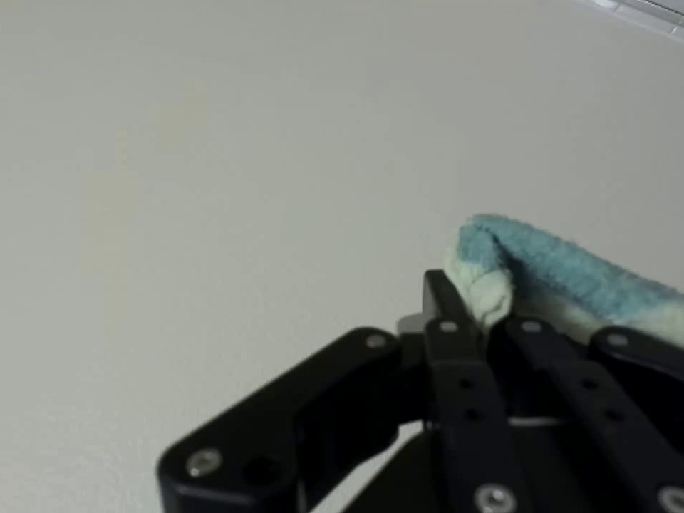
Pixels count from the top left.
(1) Going by depth from the camera, is the point at (106, 422) the nearer one relative to the point at (447, 58)?
Solution: Yep.
(2) Quick one: how much further out is the point at (10, 32) than the point at (113, 457)? (in inches)
Solution: 14.5 inches.
(3) Please report the distance between the lens and the point at (504, 173). (in inches)
Solution: 31.1 inches.
(4) How far from the point at (106, 422) is the point at (10, 32)? (in inches)
Solution: 30.2 inches.
(5) i need the depth for the point at (459, 486)
(in inches)
Solution: 2.8 inches.
(6) Guess how far the point at (117, 100) is from the lens. (in inches)
Solution: 35.1 inches.
